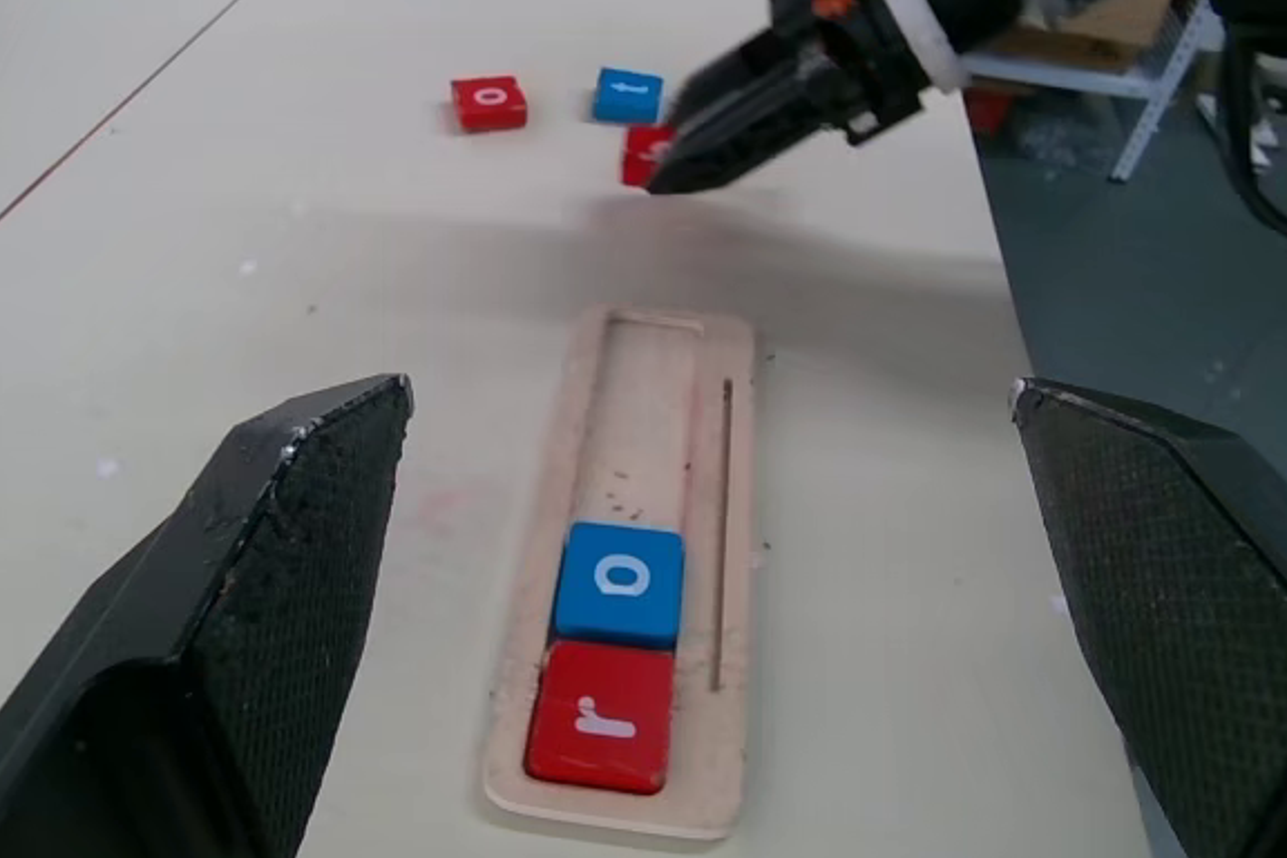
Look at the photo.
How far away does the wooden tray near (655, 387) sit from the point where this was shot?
I'd estimate 27.7 centimeters.
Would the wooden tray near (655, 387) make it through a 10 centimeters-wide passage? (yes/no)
yes
